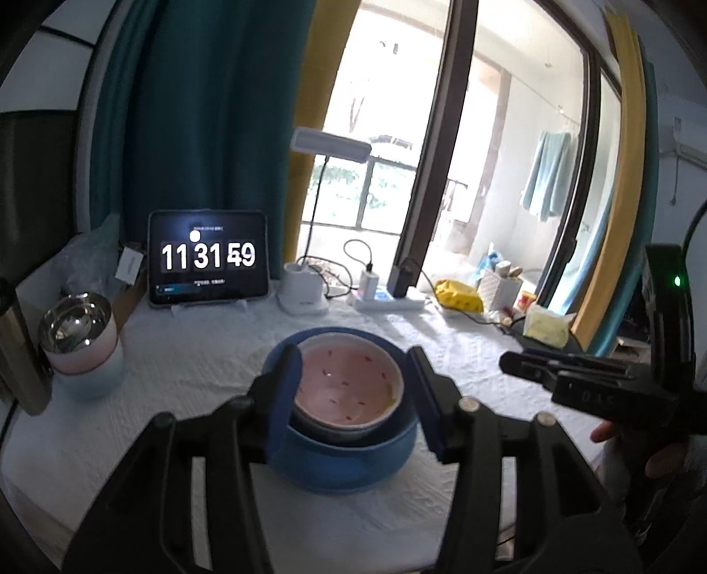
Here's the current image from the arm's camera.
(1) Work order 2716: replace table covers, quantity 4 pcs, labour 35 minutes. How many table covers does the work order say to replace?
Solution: 4 pcs
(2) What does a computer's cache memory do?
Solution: It keeps frequently used data close to the processor so it can be reached faster.
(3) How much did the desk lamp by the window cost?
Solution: The photo can't tell me what the lamp cost.
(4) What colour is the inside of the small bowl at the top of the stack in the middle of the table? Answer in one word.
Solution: Pink
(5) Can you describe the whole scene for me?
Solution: A table with a white cover stands beside a large window with curtains, and a stack of bowls sits in the middle of it. Around the bowls are a screen showing the time, a lamp, a power strip with cables and some metal containers. Black gripper jaws reach in from the bottom, and another black device is held up on the right.
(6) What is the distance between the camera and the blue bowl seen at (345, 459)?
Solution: about 19.5cm
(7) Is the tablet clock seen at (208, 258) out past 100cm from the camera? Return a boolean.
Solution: false
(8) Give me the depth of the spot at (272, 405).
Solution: about 7.6cm
